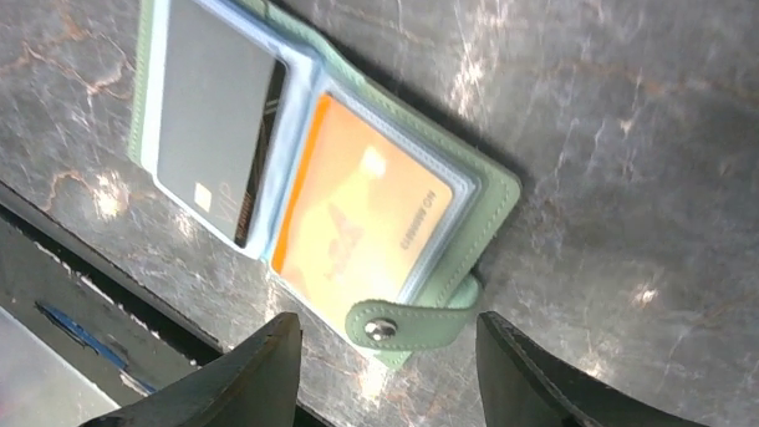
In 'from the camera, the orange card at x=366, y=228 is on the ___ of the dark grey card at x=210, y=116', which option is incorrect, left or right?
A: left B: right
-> A
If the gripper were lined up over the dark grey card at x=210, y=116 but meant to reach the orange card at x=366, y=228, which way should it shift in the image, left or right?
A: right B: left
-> A
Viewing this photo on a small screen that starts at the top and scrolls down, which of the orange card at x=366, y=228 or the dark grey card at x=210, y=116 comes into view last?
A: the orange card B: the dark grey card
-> A
